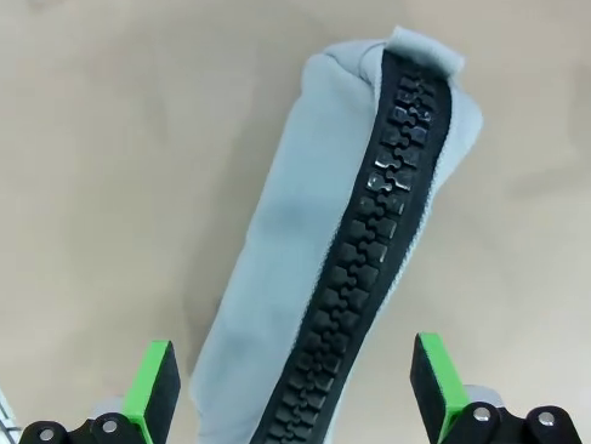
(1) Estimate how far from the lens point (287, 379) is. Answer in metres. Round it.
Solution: I'd estimate 0.15 m.
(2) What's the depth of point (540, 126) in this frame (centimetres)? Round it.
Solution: That's 23 cm.
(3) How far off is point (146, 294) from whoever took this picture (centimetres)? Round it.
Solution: It's 24 cm away.
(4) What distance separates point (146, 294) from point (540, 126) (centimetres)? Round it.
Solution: Around 25 cm.
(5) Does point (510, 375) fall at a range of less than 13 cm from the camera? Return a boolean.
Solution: False
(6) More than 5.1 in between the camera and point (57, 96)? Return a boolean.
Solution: True
